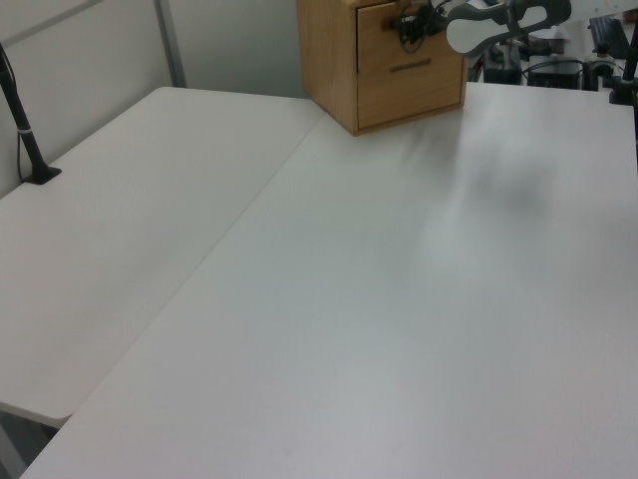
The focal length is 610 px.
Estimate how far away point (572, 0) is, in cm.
100.3
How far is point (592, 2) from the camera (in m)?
0.993
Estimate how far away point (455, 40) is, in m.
1.167
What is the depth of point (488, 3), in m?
1.149
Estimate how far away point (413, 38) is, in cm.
146.0
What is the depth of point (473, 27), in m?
1.130
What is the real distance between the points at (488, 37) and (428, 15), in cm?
23.2
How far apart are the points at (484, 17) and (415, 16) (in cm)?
27.5
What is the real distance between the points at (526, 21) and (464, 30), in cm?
12.4
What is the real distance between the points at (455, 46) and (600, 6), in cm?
27.0
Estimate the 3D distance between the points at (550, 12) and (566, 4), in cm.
2.7
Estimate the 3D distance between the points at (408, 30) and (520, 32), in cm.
38.4
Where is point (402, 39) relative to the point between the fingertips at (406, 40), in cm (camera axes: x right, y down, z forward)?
-1.3, 0.7, -2.8
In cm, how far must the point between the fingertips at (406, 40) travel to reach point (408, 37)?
5.0
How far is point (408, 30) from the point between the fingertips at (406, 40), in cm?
5.5
